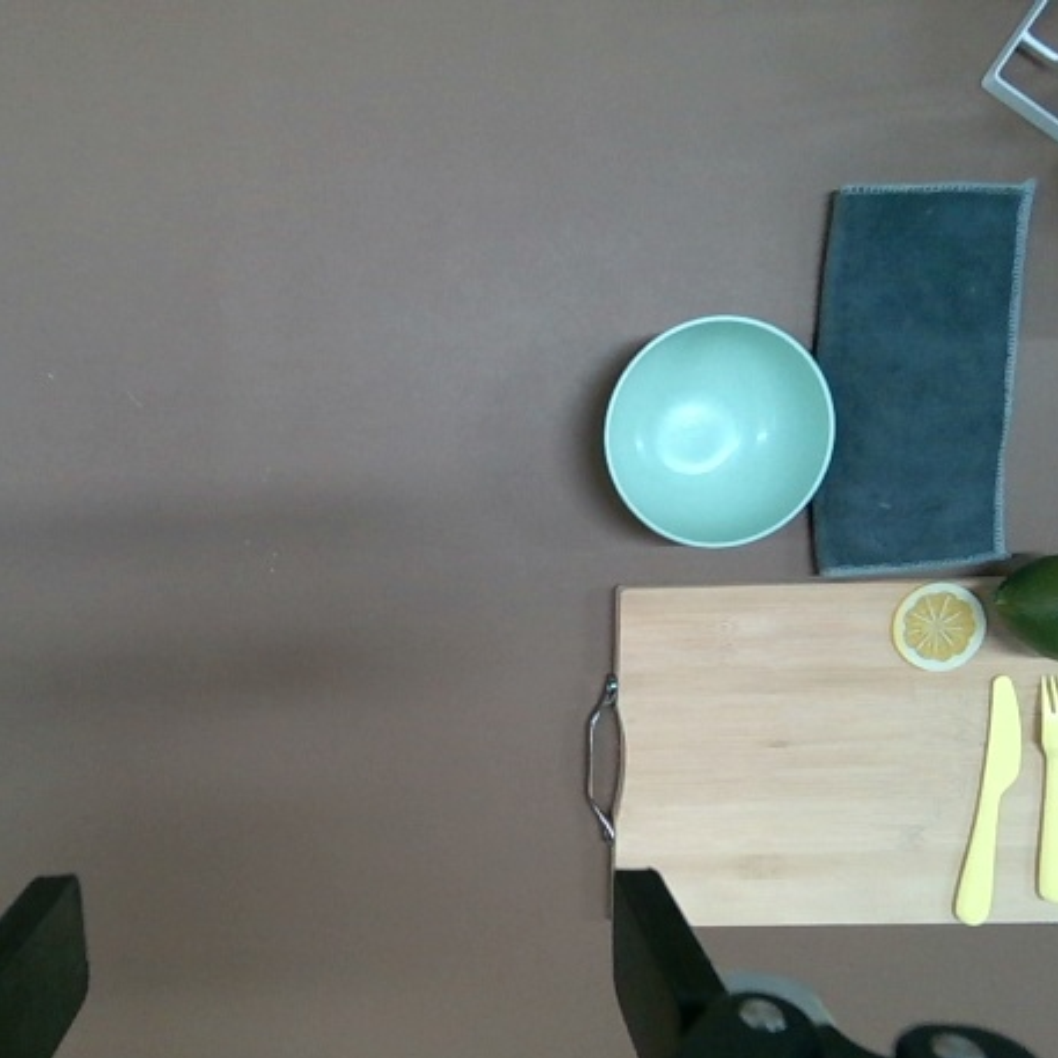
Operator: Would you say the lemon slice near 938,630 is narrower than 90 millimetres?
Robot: yes
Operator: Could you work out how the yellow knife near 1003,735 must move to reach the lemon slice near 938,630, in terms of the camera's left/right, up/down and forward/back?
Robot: left: 50 millimetres; up: 70 millimetres; back: 12 millimetres
